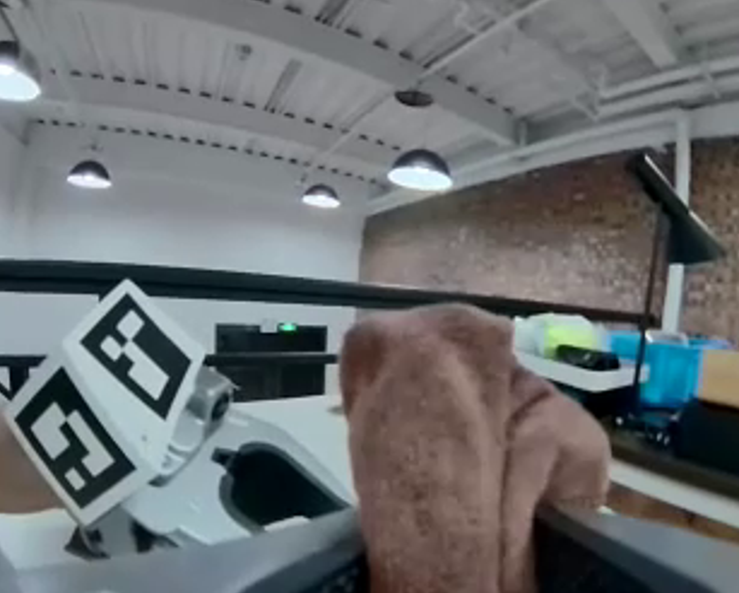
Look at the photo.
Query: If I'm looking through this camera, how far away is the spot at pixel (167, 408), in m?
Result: Approximately 0.168 meters.
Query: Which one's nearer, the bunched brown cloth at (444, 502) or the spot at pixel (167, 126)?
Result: the bunched brown cloth at (444, 502)
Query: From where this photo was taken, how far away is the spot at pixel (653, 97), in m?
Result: Roughly 1.895 meters from the viewpoint.
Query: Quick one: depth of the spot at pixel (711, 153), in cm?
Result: It's about 176.0 centimeters away.
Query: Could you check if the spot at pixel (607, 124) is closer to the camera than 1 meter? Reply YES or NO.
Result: NO
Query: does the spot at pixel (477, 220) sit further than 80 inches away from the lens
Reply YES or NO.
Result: YES
